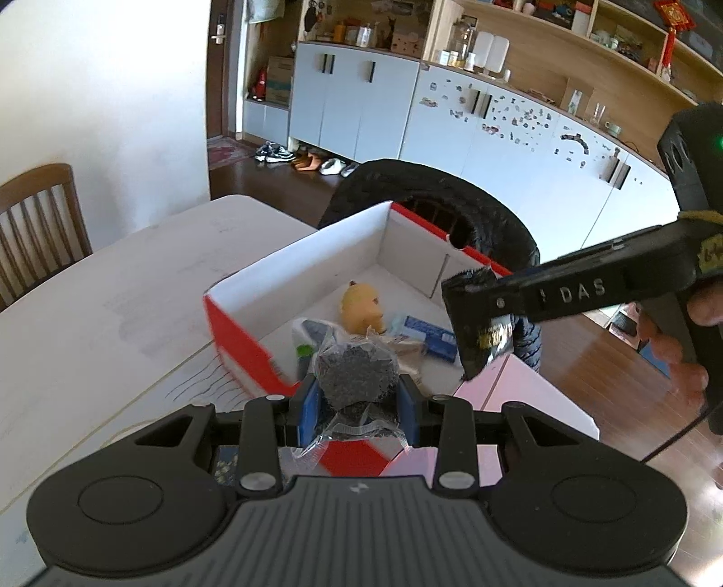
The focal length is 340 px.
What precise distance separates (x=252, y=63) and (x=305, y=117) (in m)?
0.845

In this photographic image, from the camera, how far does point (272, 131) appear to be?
2535mm

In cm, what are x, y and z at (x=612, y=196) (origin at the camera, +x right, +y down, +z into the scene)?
(132.8, -54.5, 132.2)

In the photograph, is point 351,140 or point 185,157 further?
point 351,140

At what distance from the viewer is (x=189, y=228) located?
516 mm

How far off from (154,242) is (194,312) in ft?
0.607

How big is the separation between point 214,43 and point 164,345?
117.37 inches

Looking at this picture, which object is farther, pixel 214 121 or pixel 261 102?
pixel 214 121

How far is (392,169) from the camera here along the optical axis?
2.488 ft

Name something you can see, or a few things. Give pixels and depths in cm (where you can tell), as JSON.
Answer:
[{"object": "clear packet", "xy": [357, 380]}, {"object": "white table", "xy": [113, 292], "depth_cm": 39.1}, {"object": "yellow toy", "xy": [362, 307], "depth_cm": 38.4}, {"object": "black coat", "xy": [451, 203], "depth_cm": 67.3}, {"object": "pink box", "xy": [520, 393]}, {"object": "blue packet", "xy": [429, 335], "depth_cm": 41.0}]

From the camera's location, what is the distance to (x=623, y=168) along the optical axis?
1210mm

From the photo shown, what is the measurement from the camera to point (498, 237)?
2.202 feet

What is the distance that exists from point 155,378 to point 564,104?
2080 millimetres

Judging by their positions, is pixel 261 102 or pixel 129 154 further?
pixel 261 102

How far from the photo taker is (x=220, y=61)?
7.344ft

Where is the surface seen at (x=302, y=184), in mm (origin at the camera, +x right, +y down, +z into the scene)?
(-385, -828, 2285)

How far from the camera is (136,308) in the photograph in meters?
0.383

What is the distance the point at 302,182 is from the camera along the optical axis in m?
2.299
